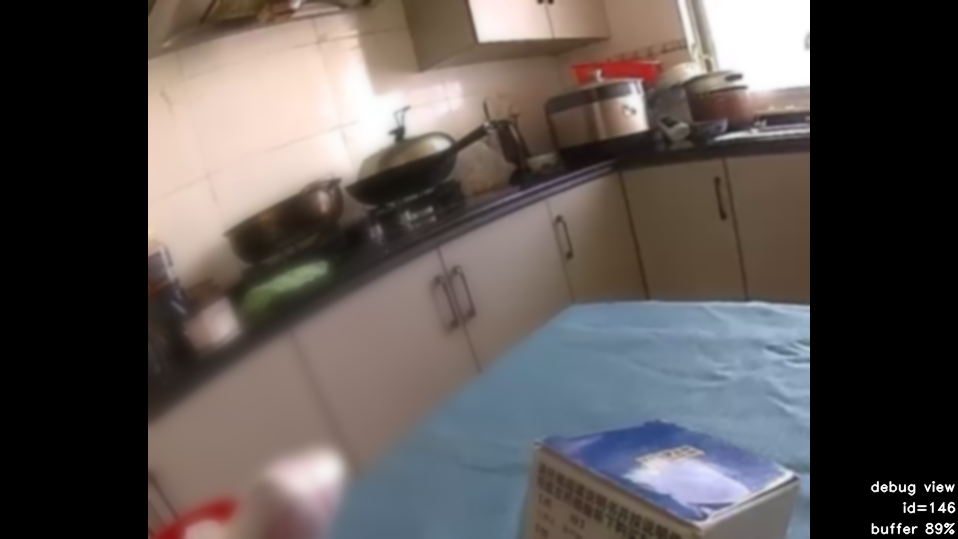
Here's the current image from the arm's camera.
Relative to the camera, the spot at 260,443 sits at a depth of 94.7 cm.
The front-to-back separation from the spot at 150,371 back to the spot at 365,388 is 21.0 cm.
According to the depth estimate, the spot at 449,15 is 173.9 cm from the camera.
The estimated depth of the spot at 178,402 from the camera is 85.3 cm.
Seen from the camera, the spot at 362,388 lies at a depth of 111.0 cm.
